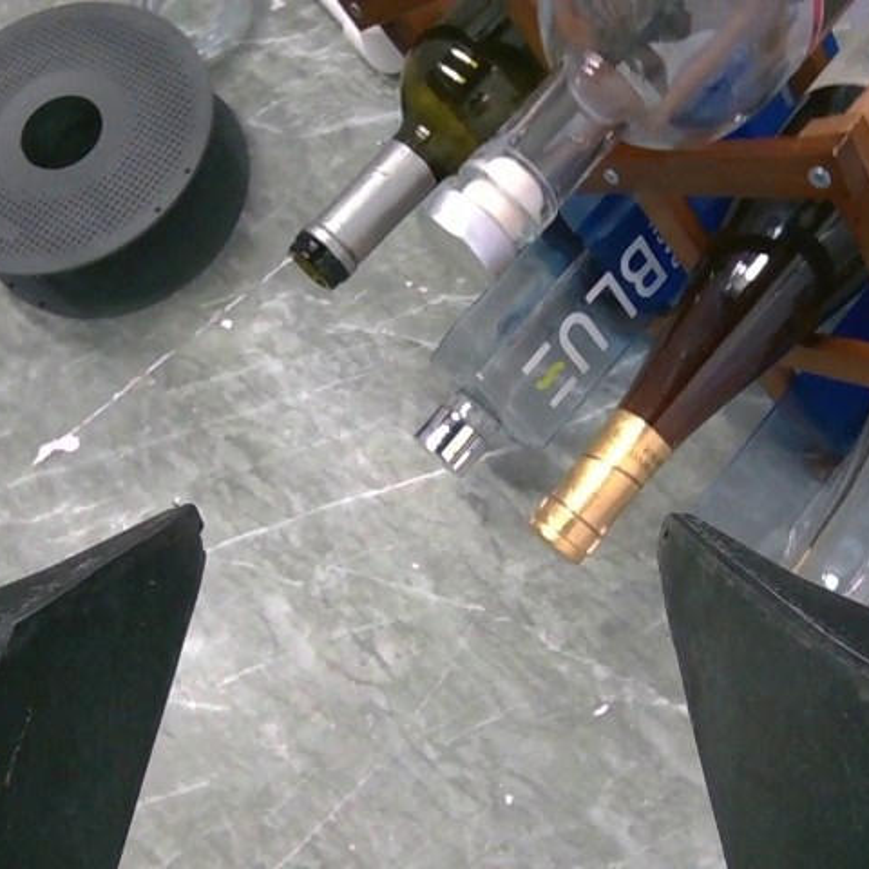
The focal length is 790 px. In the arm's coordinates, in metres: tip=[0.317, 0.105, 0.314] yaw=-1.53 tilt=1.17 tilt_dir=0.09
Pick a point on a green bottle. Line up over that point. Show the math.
Green bottle: pixel (471, 76)
Spot straight below the gripper: (510, 626)
Gap right in the picture ~ -0.002 m
Gap up in the picture ~ 0.221 m
Picture right, in the arm's axes = (cos(yaw), sin(yaw)) = (cos(-1.53), sin(-1.53)) = (0.041, -0.999)
Picture up, in the arm's axes = (-sin(yaw), cos(yaw)) = (0.999, 0.041)
Move = gap right * picture right + gap up * picture up = -0.002 * (0.041, -0.999) + 0.221 * (0.999, 0.041) = (0.221, 0.011) m
Target = tip + move = (0.317, 0.105) + (0.221, 0.011) = (0.538, 0.116) m
Distance to move = sqrt(0.221**2 + 0.011**2) = 0.221 m
Lined up already (within 0.02 m)? 0.221 >= 0.02, so no
